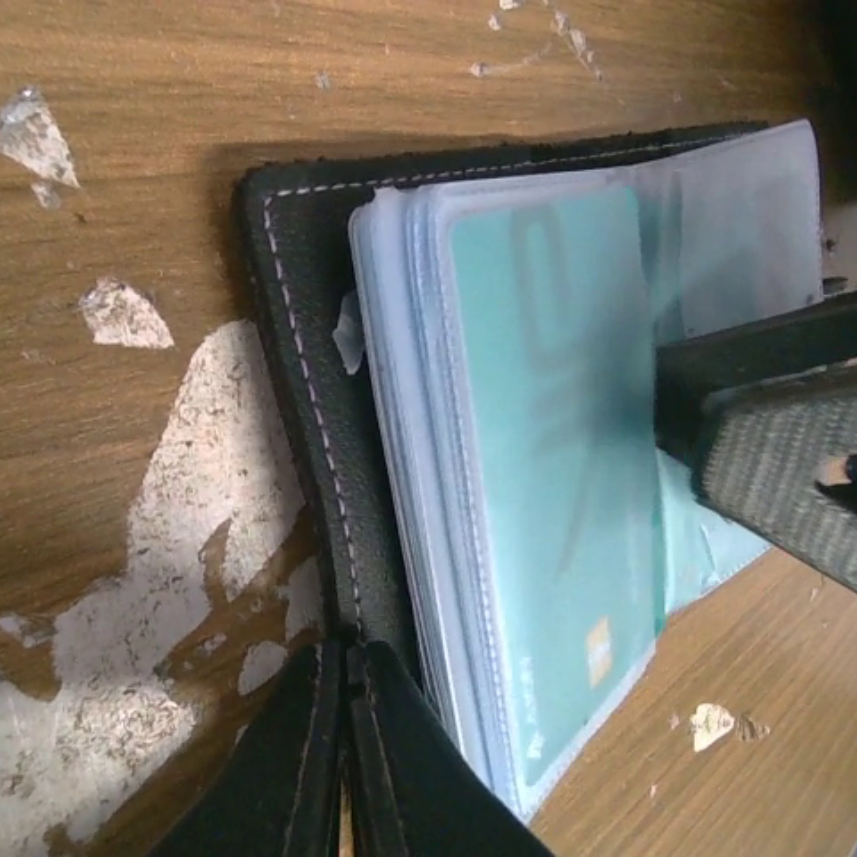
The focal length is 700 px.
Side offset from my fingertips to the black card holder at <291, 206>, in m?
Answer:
Left by 0.006 m.
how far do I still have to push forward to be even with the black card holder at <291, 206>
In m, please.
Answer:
Approximately 0.017 m.
